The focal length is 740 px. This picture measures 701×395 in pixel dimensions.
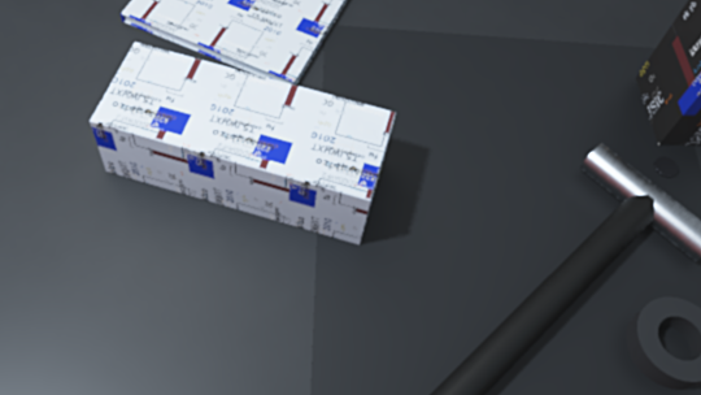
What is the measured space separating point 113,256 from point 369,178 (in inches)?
7.74

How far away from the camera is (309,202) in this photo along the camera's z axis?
52.8 centimetres

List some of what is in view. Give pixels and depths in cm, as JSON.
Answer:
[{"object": "box", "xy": [243, 140], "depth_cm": 51.7}, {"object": "hammer", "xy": [540, 311], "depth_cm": 52.5}]

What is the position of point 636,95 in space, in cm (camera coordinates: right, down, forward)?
(25.4, -9.1, 66.6)

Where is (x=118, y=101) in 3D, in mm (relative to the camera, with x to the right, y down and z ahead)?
(-167, -68, 522)

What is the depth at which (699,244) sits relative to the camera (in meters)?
0.569

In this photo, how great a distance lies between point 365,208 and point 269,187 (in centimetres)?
7.0

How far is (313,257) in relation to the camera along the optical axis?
1.822 ft

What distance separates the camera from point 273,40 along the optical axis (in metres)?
0.642

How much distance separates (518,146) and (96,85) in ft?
1.177

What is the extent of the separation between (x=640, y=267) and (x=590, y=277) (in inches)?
2.35

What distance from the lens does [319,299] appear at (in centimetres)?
53.9

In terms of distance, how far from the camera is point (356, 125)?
0.534 meters

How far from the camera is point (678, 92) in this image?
0.608 metres

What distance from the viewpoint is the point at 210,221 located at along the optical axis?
1.841 ft
